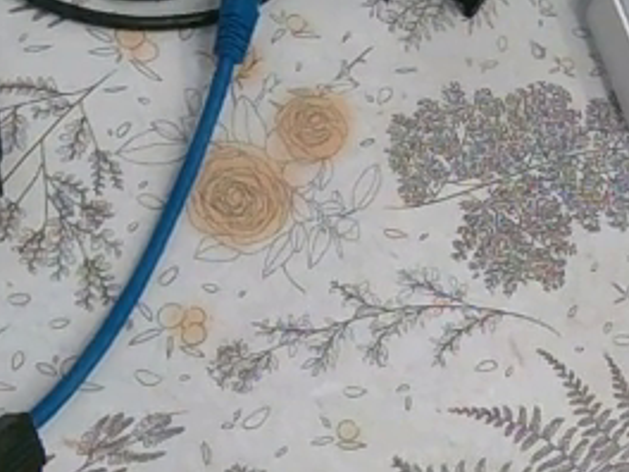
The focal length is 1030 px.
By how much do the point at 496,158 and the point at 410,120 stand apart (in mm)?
37

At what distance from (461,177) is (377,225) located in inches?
1.61

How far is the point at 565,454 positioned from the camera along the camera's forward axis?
368 millimetres

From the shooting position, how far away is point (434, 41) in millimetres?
415

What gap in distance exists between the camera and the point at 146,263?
13.79 inches

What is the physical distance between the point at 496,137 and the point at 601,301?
77 mm

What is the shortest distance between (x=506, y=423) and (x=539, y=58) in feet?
0.508

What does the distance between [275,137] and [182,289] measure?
69 mm

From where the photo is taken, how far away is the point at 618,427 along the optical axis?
376 mm

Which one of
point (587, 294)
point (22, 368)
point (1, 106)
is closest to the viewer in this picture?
point (22, 368)

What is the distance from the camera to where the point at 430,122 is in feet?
1.318

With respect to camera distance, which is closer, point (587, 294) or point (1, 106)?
point (1, 106)

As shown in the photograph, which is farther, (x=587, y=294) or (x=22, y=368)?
(x=587, y=294)

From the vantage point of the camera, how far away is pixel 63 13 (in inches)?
14.81

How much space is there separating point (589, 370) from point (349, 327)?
0.095 metres

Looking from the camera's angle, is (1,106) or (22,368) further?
(1,106)

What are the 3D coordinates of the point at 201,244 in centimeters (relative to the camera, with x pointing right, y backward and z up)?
(-3.9, -36.3, -0.3)

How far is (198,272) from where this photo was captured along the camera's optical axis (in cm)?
35.9

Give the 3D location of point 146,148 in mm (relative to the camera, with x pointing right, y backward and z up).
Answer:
(-59, -370, 30)

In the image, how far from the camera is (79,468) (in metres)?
0.327

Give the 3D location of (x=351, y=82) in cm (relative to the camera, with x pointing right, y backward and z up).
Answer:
(1.5, -39.9, 5.9)

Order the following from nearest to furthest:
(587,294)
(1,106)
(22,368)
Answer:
(22,368)
(1,106)
(587,294)

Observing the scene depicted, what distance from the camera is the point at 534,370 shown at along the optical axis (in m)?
0.376
